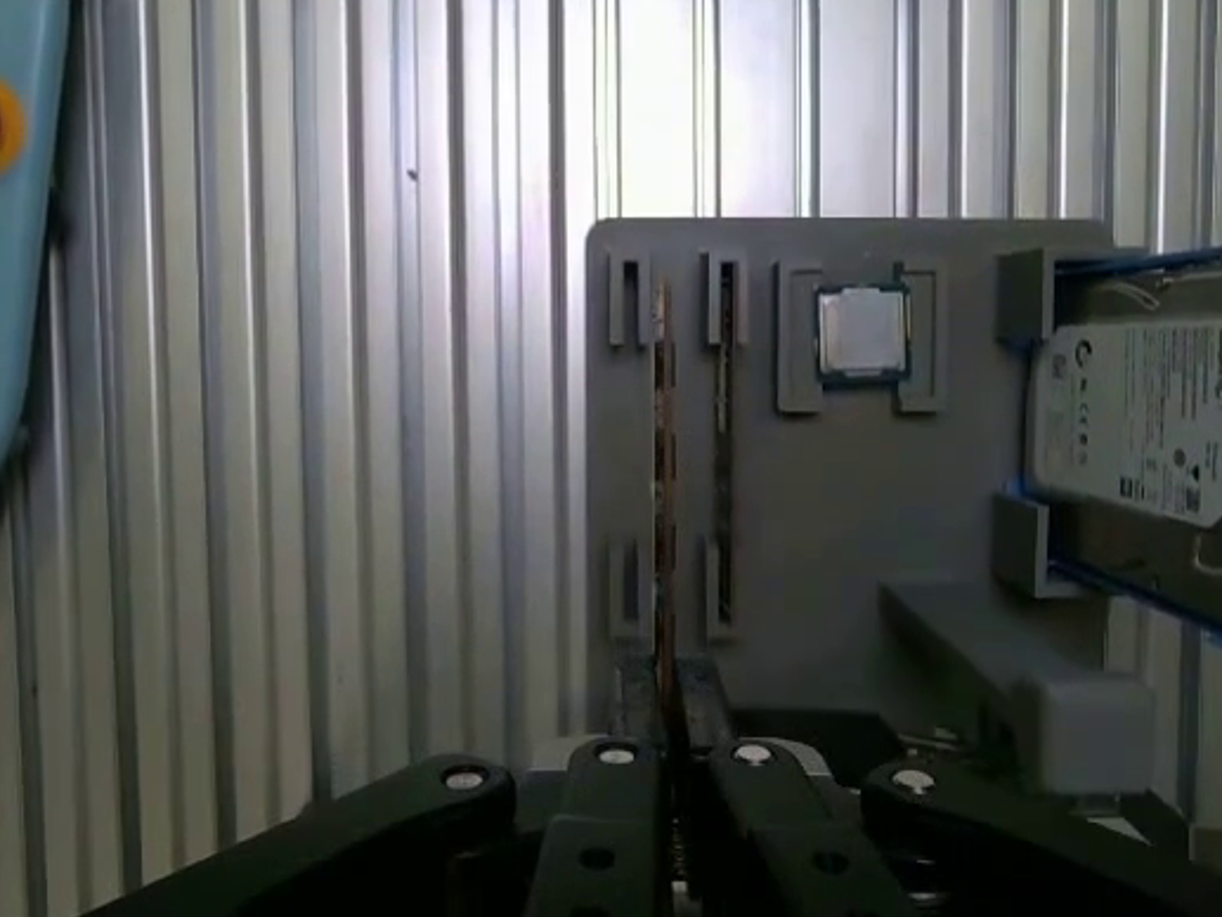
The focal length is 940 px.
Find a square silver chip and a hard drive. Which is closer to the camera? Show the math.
Square silver chip: pixel (861, 317), depth ≈ 35.1 cm
Hard drive: pixel (1187, 405), depth ≈ 26.7 cm
Depths: 26.7 < 35.1
Answer: hard drive
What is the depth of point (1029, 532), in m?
0.337
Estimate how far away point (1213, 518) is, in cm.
25.7
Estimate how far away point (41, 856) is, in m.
0.381
